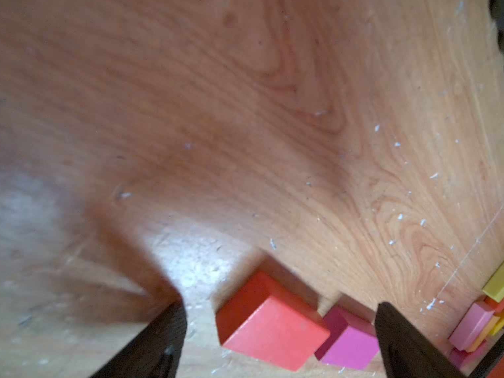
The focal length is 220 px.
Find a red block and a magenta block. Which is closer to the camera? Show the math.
Red block: at (271, 328), depth ≈ 10.4 cm
Magenta block: at (477, 316), depth ≈ 27.0 cm
Compare the depths: 10.4 < 27.0
Closer: red block
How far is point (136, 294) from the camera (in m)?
0.08
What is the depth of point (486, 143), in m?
0.15
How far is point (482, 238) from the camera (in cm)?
21.0
